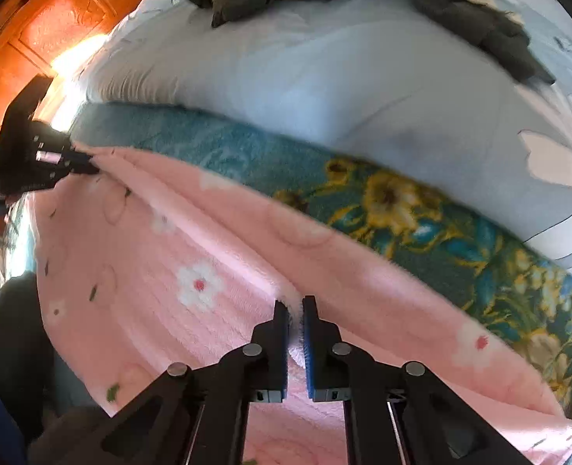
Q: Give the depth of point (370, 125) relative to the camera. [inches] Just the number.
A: 5.6
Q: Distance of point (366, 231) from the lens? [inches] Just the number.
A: 6.2
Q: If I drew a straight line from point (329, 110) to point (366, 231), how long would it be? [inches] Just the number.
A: 3.6
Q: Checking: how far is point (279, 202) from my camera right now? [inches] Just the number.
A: 7.2
